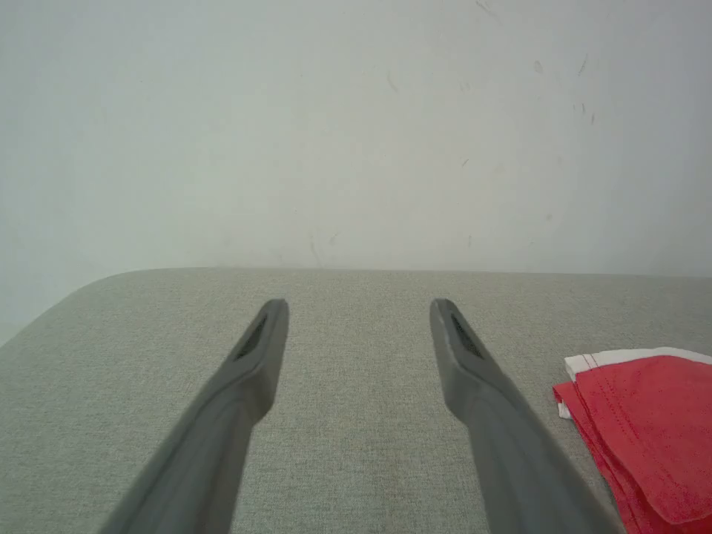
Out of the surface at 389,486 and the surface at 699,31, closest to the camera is the surface at 389,486.
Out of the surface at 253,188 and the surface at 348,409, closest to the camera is the surface at 348,409.
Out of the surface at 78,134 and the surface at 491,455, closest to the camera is the surface at 491,455.
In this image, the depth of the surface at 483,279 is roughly 422 mm.
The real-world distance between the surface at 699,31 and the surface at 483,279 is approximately 463 mm.
